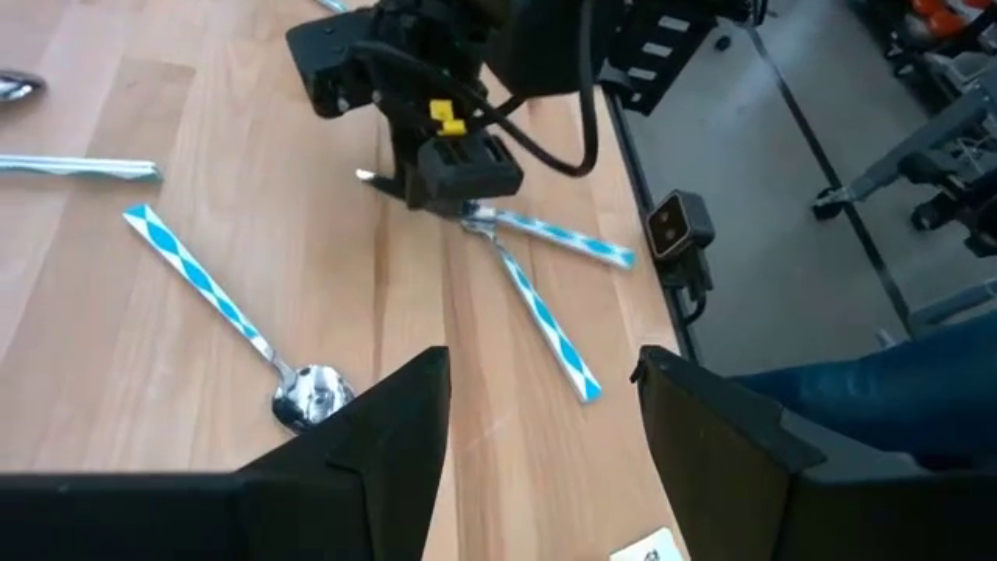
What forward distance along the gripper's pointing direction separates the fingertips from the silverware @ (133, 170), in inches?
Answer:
9.0 inches
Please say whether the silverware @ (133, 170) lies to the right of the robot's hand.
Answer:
no
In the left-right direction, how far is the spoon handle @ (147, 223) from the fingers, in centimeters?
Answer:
left by 23.0 centimeters
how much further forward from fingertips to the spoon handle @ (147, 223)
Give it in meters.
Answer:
0.205 meters
